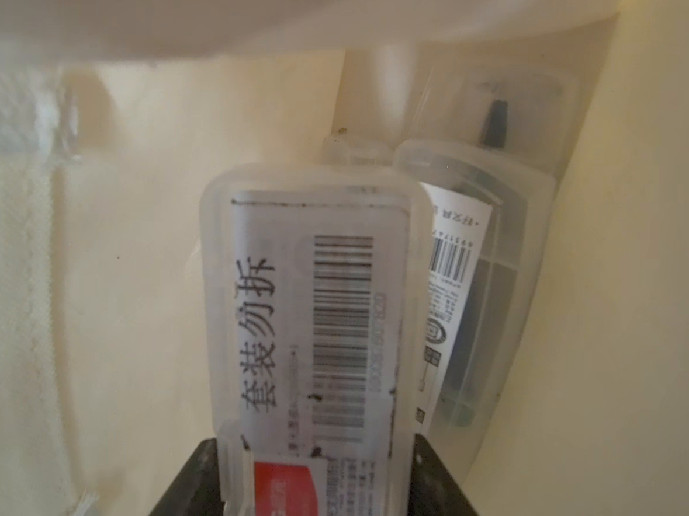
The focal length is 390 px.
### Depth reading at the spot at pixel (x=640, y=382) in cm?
Relative to the camera, the spot at pixel (x=640, y=382) sits at a depth of 13 centimetres.

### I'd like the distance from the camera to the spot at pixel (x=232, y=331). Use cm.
The z-distance from the camera to the spot at pixel (x=232, y=331) is 7 centimetres.

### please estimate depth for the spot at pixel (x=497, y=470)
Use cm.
The camera depth at the spot at pixel (x=497, y=470) is 17 centimetres.

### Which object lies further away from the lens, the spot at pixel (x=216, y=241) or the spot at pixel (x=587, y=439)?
Of the spot at pixel (x=216, y=241) and the spot at pixel (x=587, y=439), the camera is farther from the spot at pixel (x=587, y=439).

